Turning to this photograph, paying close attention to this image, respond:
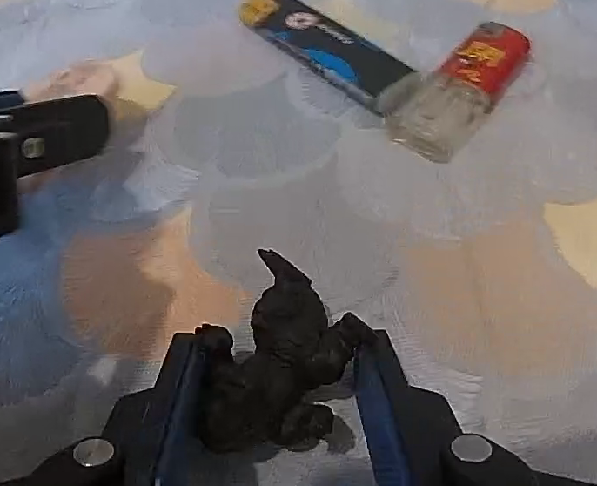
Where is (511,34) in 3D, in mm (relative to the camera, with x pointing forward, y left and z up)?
(187, -84, 80)

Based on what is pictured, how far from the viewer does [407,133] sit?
6.61 inches

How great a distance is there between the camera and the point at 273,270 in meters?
0.137

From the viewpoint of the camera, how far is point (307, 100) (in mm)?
182

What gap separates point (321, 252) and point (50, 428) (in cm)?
8.7

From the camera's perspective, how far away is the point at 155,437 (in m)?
0.083

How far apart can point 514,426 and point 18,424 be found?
0.407 ft

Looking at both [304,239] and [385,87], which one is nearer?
[304,239]

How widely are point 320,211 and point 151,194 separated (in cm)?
5.3

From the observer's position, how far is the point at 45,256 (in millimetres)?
150

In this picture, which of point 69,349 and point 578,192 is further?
point 578,192

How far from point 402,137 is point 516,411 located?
9.2 cm

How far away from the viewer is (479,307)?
0.135 meters

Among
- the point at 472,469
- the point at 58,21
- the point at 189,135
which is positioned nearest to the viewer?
the point at 472,469

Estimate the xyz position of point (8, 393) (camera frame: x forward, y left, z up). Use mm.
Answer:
(126, 77, -42)

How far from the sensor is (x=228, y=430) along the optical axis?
4.34 inches

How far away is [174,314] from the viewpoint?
0.139 m

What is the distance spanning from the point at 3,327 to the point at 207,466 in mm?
72

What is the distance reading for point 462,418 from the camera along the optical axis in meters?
0.119

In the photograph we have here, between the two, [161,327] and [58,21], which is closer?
[161,327]

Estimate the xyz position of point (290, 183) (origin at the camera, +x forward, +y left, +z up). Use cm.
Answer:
(16.2, 0.2, 1.8)

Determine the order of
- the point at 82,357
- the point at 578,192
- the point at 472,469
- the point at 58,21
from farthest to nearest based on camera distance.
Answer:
the point at 58,21
the point at 578,192
the point at 82,357
the point at 472,469

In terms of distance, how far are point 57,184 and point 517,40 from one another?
17.7 centimetres
